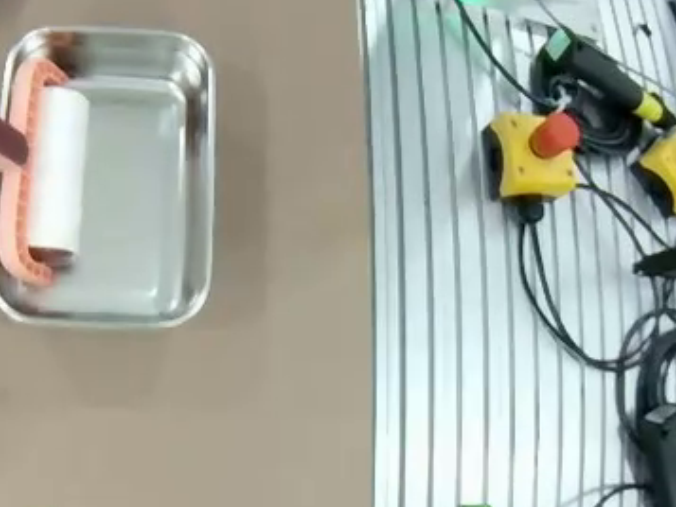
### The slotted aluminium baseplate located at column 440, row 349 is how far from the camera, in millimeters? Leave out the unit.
647

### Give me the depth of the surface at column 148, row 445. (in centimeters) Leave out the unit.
40.6

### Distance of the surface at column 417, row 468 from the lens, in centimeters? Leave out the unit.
61.5

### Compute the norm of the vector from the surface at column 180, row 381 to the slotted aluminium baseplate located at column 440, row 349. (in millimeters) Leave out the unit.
300

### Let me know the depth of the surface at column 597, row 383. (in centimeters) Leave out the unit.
70.0

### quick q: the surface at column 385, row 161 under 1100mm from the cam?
yes

